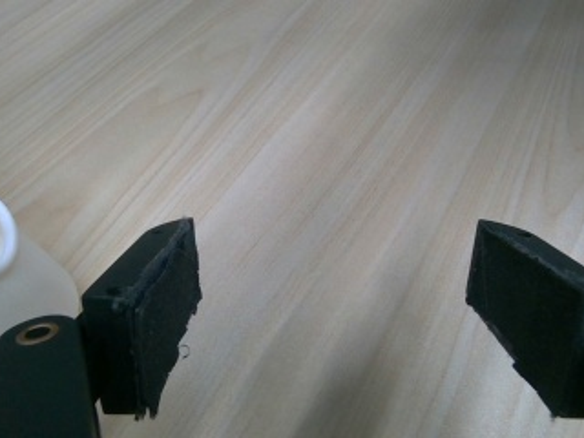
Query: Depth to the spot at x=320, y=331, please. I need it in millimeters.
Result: ~139 millimeters
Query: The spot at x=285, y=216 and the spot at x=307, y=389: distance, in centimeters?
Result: ~6.6 centimeters
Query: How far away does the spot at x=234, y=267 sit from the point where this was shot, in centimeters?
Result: ~15.2 centimeters
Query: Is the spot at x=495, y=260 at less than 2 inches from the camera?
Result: no
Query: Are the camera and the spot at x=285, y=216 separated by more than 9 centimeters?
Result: yes
